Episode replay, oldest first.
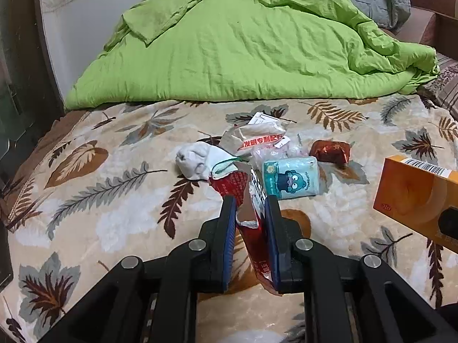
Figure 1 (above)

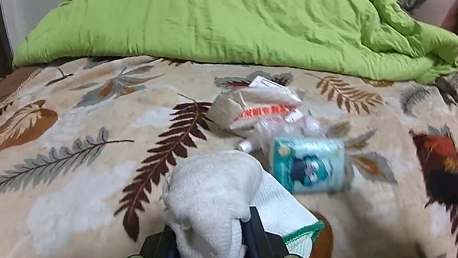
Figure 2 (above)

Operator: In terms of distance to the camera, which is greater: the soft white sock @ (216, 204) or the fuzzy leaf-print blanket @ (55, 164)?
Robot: The fuzzy leaf-print blanket.
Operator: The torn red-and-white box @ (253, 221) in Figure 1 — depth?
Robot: Approximately 0.103 m.
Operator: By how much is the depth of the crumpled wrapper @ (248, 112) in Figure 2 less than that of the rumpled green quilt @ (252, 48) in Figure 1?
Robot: 0.334 m.
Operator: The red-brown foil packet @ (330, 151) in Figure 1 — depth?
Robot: Approximately 0.354 m.
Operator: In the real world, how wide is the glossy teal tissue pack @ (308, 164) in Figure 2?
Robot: Approximately 0.056 m.
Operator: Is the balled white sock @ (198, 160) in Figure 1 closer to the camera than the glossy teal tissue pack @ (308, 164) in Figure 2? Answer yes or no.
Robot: No.
